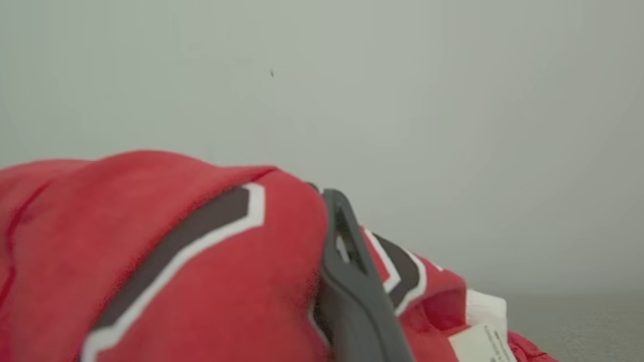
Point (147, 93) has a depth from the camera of 0.570 meters.
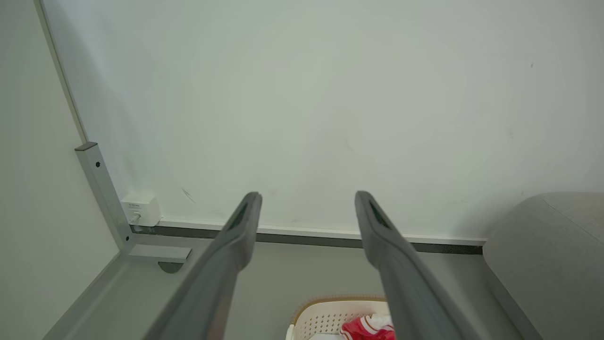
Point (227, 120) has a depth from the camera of 0.587 meters.
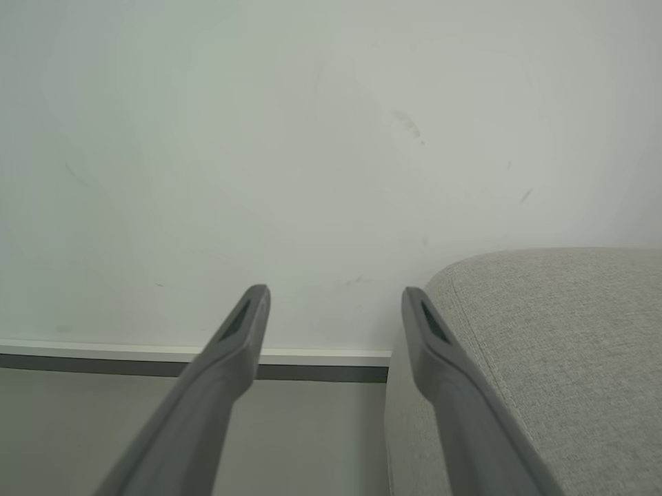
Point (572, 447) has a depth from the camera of 0.149 meters.
